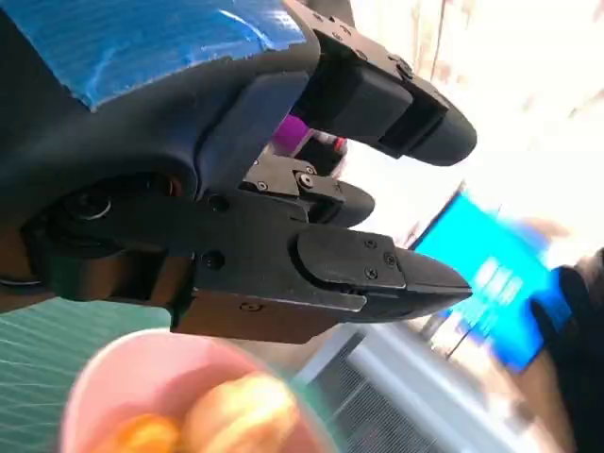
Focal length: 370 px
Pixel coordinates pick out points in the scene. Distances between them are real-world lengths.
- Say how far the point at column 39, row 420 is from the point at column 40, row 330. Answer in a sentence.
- The direct distance between the point at column 39, row 420 and the point at column 40, row 330 works out to 8.8 cm.
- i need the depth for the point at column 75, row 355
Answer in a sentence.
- Relative to the camera, the point at column 75, row 355 sits at a depth of 32.8 cm.
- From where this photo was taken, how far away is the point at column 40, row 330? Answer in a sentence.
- From the viewpoint of this photo, the point at column 40, row 330 is 32.1 cm away.
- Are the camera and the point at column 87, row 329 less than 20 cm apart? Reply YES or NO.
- NO.
